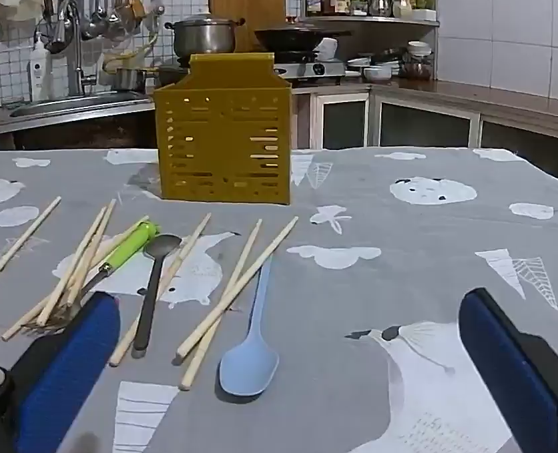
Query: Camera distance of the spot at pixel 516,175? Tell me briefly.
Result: 53.6 cm, roughly.
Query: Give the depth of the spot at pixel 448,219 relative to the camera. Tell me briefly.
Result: Close to 41.3 cm.
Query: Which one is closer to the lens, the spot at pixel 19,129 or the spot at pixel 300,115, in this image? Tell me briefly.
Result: The spot at pixel 19,129 is closest.
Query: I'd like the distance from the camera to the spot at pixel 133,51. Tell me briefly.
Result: About 159.2 cm from the camera.
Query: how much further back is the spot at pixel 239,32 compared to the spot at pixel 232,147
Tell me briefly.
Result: Around 138.3 cm, I think.
